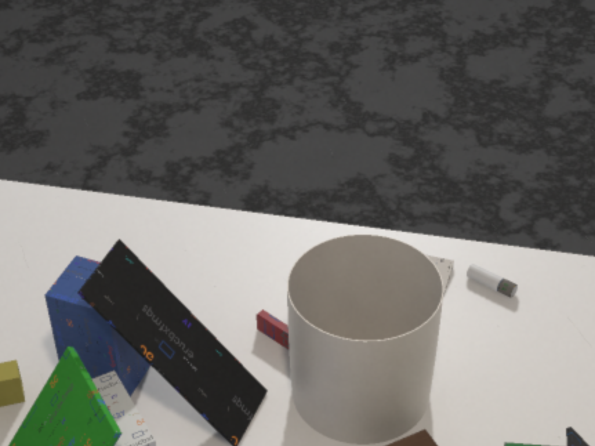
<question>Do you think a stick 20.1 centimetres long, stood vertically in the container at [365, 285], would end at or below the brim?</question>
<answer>no</answer>
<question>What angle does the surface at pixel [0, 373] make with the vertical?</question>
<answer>89 degrees</answer>
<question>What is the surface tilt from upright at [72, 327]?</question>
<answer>0 degrees</answer>
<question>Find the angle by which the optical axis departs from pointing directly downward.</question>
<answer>50 degrees</answer>
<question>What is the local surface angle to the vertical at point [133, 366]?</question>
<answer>0 degrees</answer>
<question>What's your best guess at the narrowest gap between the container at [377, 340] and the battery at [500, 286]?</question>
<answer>11.9 centimetres</answer>
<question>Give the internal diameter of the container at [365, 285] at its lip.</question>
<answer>12.6 centimetres</answer>
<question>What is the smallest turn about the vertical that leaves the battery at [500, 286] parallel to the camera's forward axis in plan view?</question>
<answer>52 degrees</answer>
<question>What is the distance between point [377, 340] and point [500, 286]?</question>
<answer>25.6 centimetres</answer>
